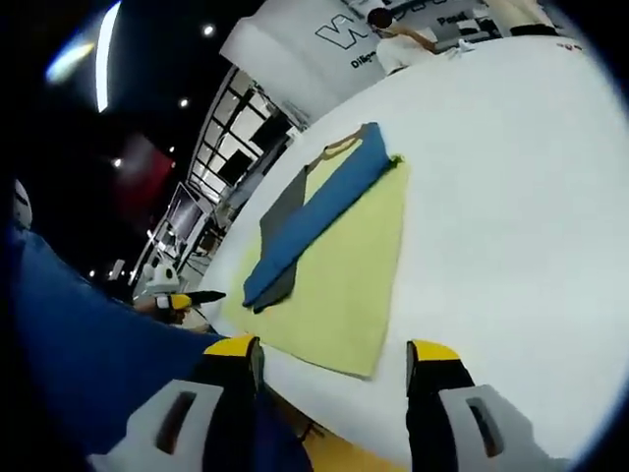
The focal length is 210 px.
Prompt: camera to pixel [298, 216] distance pls
Report lengths in centimetres.
Response: 35.9 centimeters

Prompt: Who's farther from the camera here, pixel [404, 353] or pixel [309, 313]?
Response: Pixel [309, 313]

Prompt: What depth does the camera see pixel [359, 184] at? Report lengths in centimetres.
Response: 27.3 centimeters

Prompt: Give me the depth of pixel [358, 119]. Report lengths in centimetres.
Response: 52.8 centimeters

